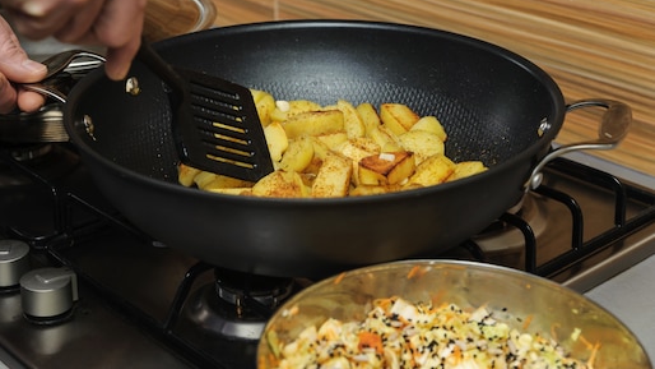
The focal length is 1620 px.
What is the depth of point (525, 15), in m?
1.180
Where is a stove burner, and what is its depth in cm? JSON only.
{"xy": [3, 166], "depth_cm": 119.8}
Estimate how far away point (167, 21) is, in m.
1.262
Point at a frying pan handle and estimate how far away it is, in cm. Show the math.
Position in the image: (604, 139)
Edge pixels: (525, 183), (628, 106)
Size in pixels = √((628 − 525)² + (183 − 106)²) = 129 px
True size ≈ 7.8 cm
Depth = focal length × true size ÷ size in pixels = 1620 × 7.8 ÷ 129 = 98.0 cm
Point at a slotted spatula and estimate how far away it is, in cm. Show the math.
Position in the image: (213, 121)
Edge pixels: (142, 42), (263, 176)
Size in pixels = √((263 − 142)² + (176 − 42)²) = 181 px
True size ≈ 11.5 cm
Depth = focal length × true size ÷ size in pixels = 1620 × 11.5 ÷ 181 = 102.9 cm
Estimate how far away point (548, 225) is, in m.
1.070
